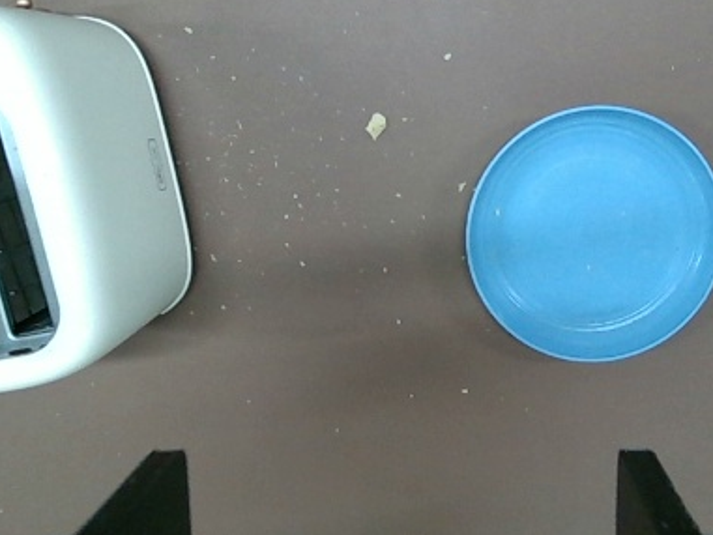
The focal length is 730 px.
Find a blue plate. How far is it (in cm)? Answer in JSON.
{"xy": [597, 225], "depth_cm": 56.5}
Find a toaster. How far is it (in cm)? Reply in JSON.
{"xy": [30, 103], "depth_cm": 39.3}
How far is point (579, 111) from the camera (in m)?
0.540
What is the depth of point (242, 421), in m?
0.590
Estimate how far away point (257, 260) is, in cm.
57.1
